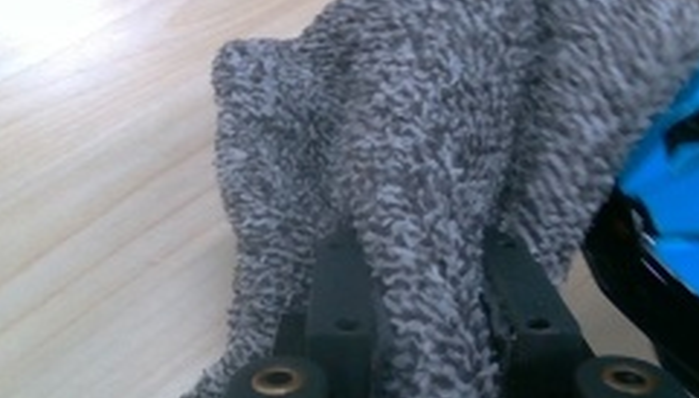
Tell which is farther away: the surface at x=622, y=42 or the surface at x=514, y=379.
The surface at x=622, y=42.
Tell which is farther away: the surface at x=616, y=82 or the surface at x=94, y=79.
The surface at x=94, y=79.
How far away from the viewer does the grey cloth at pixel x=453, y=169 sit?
About 9.7 centimetres.
